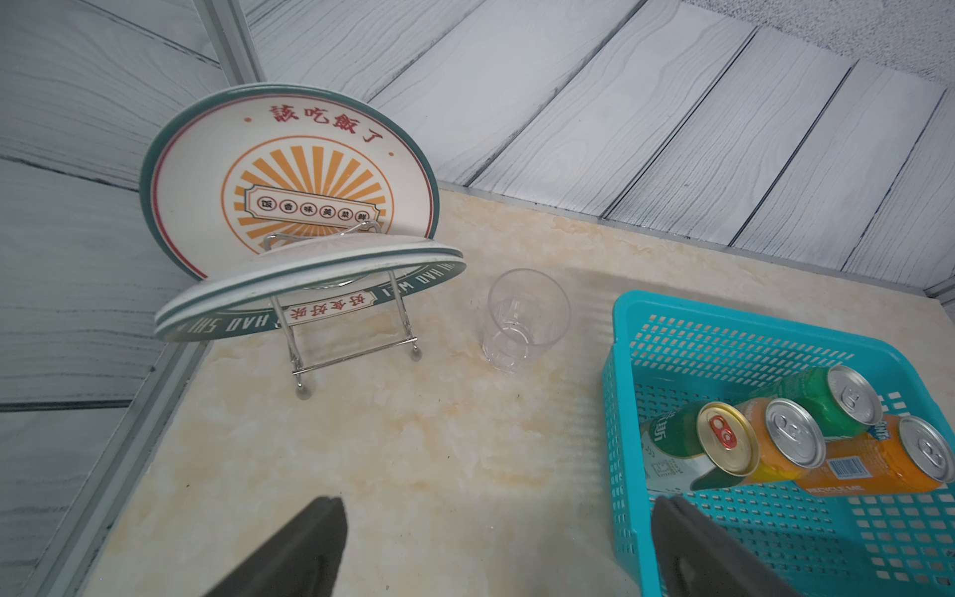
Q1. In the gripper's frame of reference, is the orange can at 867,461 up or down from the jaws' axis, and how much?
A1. Move 16.3 cm down.

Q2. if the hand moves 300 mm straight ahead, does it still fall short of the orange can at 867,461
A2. No

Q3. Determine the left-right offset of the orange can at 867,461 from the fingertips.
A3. My estimate is 35.0 cm right.

